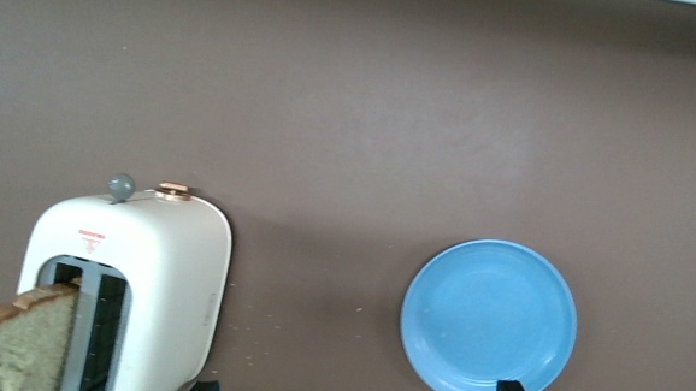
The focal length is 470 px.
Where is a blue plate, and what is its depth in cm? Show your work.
Pixel: (488, 312)
Endpoints: (404, 346), (570, 298)
Apparent size = √((570 - 404)² + (346 - 298)²) = 173 px
Real size ≈ 19.9 cm
Depth = focal length × real size / apparent size = 470 × 19.9 / 173 = 54.1 cm
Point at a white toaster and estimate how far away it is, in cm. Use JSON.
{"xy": [148, 254], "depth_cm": 40.2}
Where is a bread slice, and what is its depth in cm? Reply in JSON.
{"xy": [36, 324], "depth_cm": 38.0}
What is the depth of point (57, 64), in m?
0.555
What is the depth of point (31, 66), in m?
0.556
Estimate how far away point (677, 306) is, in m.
0.546
